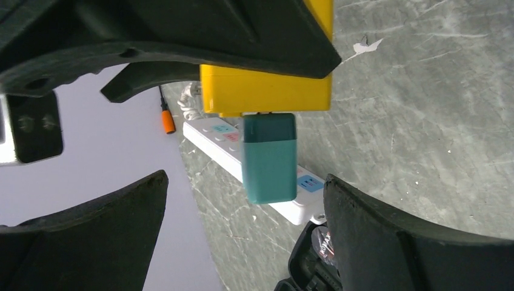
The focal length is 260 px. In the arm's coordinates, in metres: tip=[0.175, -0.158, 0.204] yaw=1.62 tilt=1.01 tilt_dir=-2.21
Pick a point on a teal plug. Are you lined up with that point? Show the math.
Teal plug: pixel (268, 159)
Spot straight below the gripper: (399, 127)
Gap right in the picture ≈ 0.022 m, after correcting for the viewing angle (in raw pixels, the point is left of the landing spot)
Gap up in the picture ≈ 0.019 m, after correcting for the viewing angle (in raw pixels, the point is below the landing spot)
Picture right, in the arm's axes = (cos(yaw), sin(yaw)) = (cos(1.62), sin(1.62)) = (-0.049, 0.999)
Picture up, in the arm's axes = (-sin(yaw), cos(yaw)) = (-0.999, -0.049)
Move = gap right · picture right + gap up · picture up = 0.022 · (-0.049, 0.999) + 0.019 · (-0.999, -0.049) = (-0.020, 0.021) m
New position = tip + move = (0.175, -0.158) + (-0.020, 0.021) = (0.155, -0.137) m
Distance to move = √((-0.020)² + 0.021²) = 0.029 m
Lined up (within 0.02 m)? 0.029 ≥ 0.02, so no
